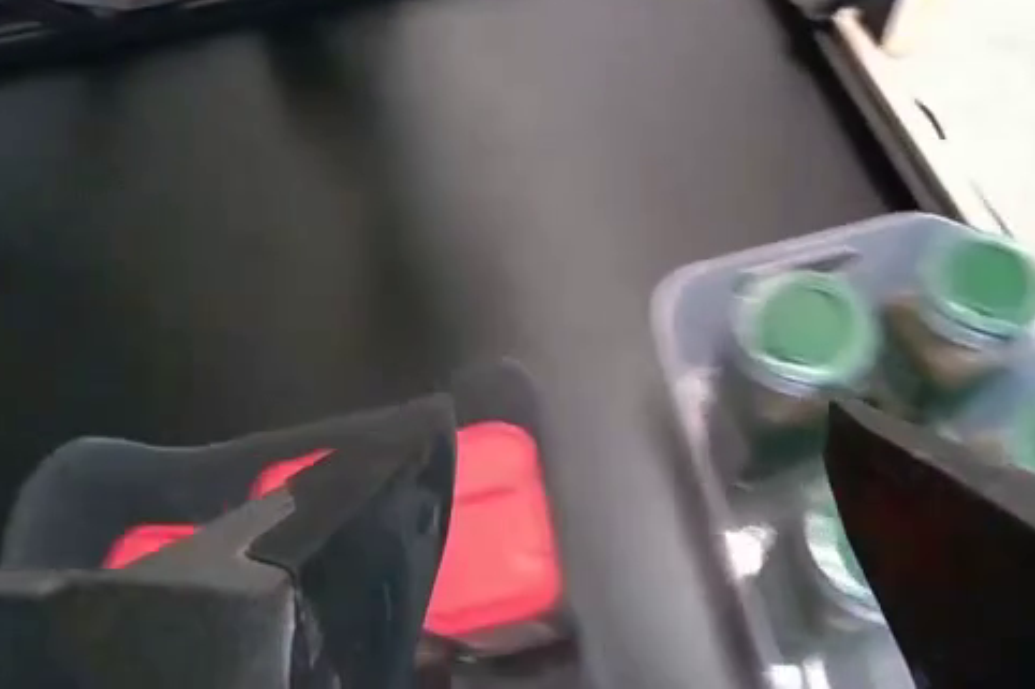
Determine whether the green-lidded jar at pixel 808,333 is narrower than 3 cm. Nope
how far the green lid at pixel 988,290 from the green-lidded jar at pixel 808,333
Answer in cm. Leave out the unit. 6.6
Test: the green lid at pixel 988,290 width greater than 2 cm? Yep
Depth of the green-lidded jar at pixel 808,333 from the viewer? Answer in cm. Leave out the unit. 23.8
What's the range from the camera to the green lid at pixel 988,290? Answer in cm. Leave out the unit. 24.1
